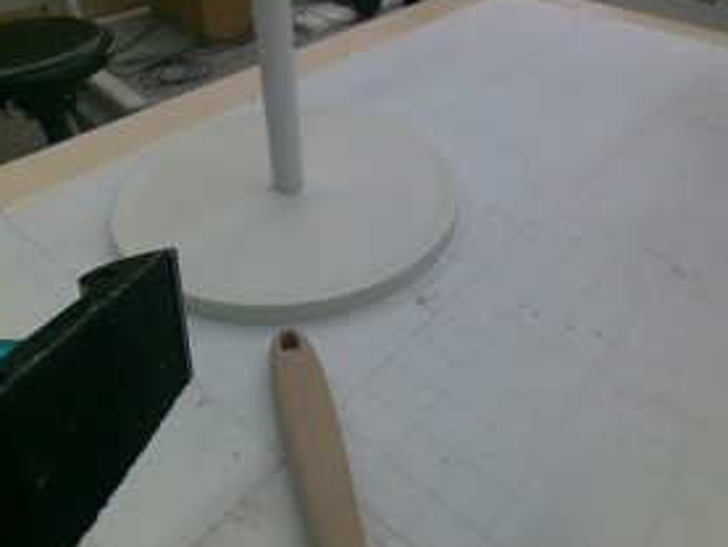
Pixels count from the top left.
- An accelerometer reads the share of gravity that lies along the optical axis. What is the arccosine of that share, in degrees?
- 47°.
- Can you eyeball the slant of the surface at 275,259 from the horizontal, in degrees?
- 0°.
